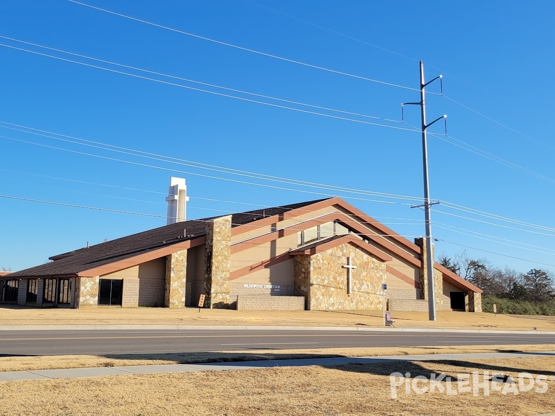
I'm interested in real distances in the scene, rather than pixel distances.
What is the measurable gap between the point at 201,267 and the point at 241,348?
25.5 m

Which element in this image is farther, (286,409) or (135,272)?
(135,272)

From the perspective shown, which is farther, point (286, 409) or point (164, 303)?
point (164, 303)

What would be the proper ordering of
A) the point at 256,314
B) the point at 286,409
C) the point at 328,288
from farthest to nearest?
the point at 328,288 > the point at 256,314 > the point at 286,409

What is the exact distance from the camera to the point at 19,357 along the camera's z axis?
12011mm

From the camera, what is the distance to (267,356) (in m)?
13.7

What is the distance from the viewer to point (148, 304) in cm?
3908

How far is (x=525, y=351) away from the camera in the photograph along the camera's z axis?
18146mm

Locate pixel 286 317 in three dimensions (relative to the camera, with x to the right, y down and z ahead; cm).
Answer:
(57, 678, 3521)

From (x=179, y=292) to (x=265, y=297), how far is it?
6.08 meters

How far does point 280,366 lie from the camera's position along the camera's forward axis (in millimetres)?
11856

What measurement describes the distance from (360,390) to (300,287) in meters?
34.4

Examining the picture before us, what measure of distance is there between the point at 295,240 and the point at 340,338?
22929 mm

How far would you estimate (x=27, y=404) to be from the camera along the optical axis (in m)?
7.31

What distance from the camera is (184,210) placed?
5766 cm

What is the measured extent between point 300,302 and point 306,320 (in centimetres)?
838

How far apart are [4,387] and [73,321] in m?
18.3

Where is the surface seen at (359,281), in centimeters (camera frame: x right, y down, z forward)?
(653, 582, 4561)

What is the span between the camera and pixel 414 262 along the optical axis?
51.6 m

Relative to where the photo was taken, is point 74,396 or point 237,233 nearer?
point 74,396

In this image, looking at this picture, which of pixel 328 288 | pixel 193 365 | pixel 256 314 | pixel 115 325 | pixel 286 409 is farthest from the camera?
pixel 328 288

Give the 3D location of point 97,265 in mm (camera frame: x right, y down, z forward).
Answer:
(-11698, 3777, 36884)

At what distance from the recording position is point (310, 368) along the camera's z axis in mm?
11464
